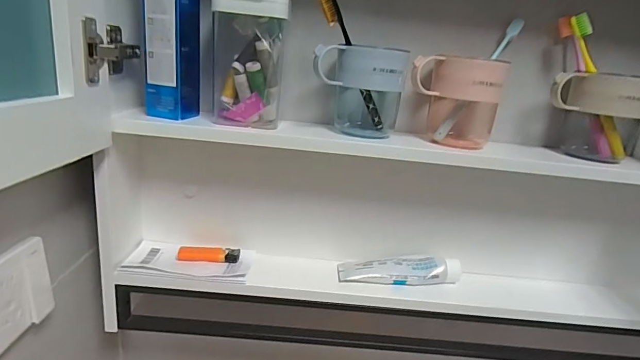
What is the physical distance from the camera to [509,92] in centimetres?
54.4

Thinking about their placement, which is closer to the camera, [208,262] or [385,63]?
[385,63]

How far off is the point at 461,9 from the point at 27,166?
0.523 meters

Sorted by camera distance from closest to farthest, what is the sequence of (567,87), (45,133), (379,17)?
(45,133) < (567,87) < (379,17)

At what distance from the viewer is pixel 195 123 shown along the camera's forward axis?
464 millimetres

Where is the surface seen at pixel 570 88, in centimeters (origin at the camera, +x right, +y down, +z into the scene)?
(31.0, -11.3, 49.5)

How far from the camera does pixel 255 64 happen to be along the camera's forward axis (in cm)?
45.1

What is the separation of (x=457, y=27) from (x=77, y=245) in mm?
561

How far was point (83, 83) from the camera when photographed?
37.7 centimetres

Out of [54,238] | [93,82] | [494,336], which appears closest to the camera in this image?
[93,82]

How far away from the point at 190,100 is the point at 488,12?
0.396 m

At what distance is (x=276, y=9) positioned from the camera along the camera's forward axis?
419 mm

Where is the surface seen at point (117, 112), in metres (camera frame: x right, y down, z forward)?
(-0.237, -0.079, 0.466)

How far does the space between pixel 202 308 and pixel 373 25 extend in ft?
1.896

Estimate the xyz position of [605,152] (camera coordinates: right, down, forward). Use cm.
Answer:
(34.6, -3.3, 48.5)

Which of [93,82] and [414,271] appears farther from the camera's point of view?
[414,271]

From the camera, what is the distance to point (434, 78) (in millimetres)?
478

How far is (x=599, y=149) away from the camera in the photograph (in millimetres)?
490

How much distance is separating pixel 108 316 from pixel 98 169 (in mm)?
193

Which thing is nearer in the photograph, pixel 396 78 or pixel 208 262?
pixel 396 78

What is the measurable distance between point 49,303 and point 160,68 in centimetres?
27.4

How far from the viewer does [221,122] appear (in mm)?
470

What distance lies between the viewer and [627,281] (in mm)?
570
